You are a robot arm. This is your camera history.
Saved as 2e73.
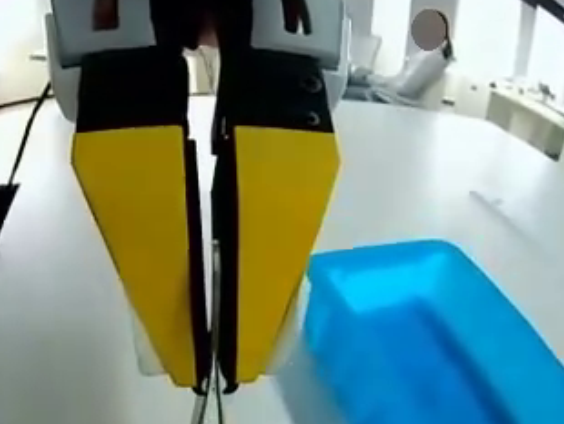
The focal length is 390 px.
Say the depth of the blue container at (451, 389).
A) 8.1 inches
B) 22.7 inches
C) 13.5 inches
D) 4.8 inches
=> A
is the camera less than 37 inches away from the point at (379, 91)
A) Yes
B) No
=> B
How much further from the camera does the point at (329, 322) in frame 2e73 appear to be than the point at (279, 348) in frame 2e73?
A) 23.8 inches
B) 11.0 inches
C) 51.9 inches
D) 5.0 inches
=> D
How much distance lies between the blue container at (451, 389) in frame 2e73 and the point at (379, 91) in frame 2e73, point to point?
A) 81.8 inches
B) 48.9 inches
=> A
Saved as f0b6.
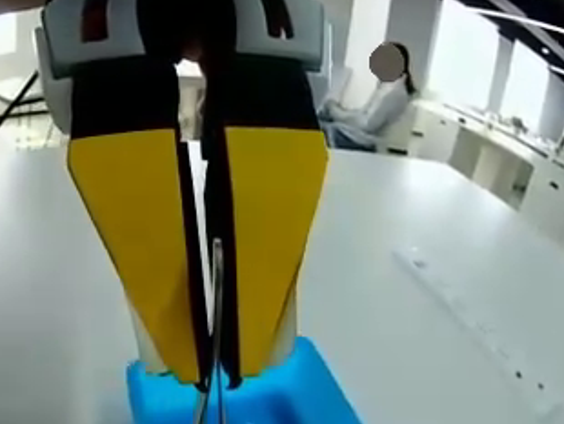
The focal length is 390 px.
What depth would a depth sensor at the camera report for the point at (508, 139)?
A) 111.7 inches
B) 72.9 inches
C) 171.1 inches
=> A
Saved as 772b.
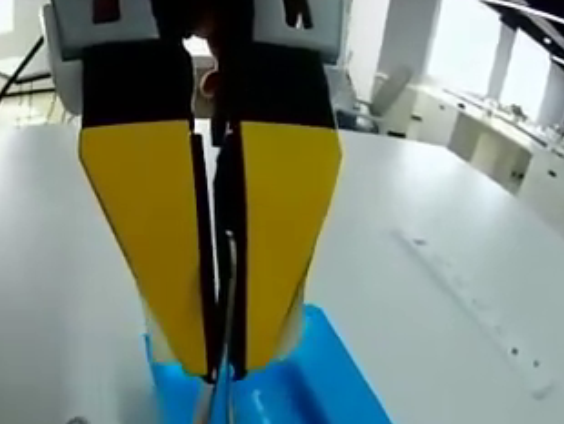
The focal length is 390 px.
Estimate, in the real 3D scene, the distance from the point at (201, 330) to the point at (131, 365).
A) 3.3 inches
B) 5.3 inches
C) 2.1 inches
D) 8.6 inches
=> D
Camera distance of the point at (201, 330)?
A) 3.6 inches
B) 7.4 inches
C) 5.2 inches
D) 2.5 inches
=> D
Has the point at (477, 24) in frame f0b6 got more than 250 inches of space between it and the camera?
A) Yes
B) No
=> B
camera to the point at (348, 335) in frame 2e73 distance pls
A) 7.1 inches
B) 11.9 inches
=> A
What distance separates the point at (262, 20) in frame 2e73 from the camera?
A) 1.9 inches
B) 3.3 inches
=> B
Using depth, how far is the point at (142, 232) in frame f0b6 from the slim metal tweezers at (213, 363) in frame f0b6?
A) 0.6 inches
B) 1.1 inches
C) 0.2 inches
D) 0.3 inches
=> B
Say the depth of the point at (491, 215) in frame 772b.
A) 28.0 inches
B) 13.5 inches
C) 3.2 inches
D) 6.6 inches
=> A
